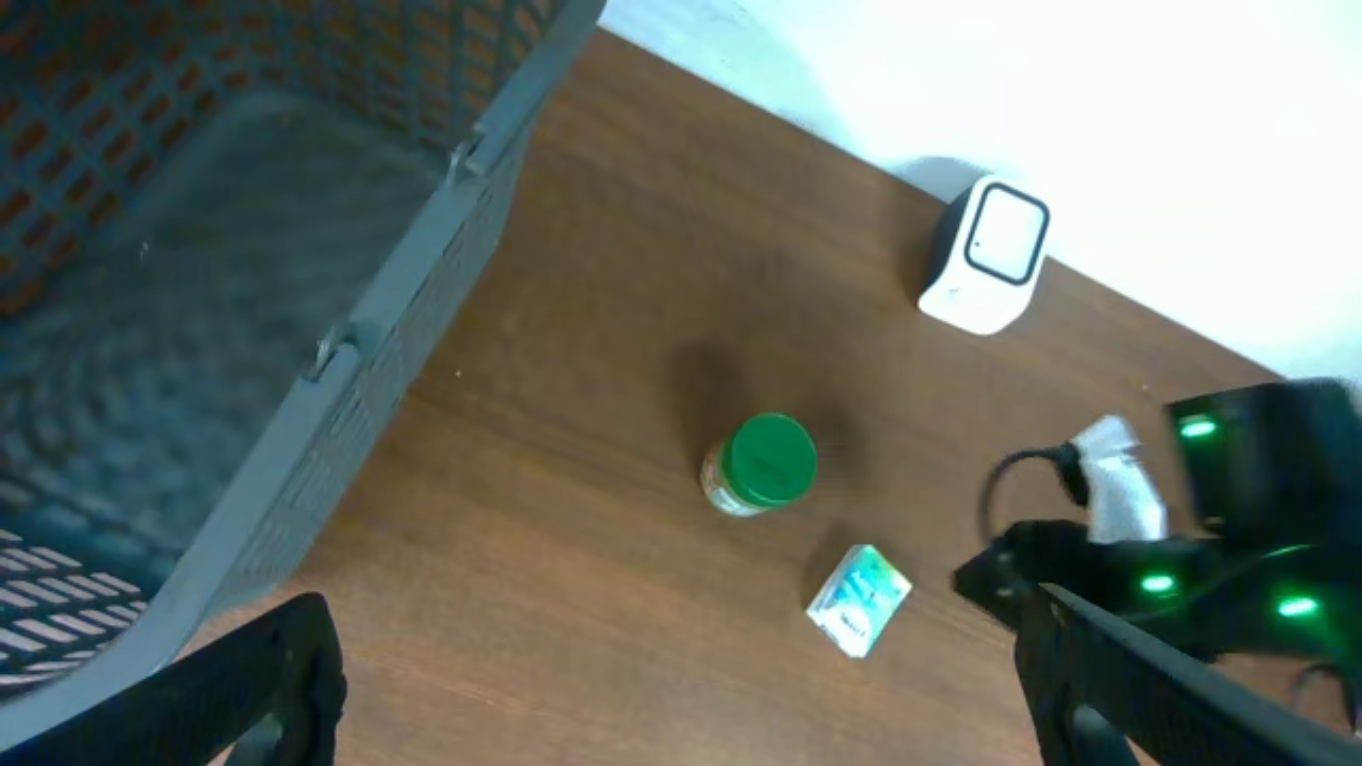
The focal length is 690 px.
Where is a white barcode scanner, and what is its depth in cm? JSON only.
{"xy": [994, 220], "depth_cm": 64.0}
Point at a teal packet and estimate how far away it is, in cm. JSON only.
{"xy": [862, 594], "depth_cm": 54.8}
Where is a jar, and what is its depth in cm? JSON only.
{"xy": [758, 469], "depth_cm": 49.9}
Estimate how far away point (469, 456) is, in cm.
52.9
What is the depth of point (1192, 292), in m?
0.73
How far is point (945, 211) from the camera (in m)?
0.71
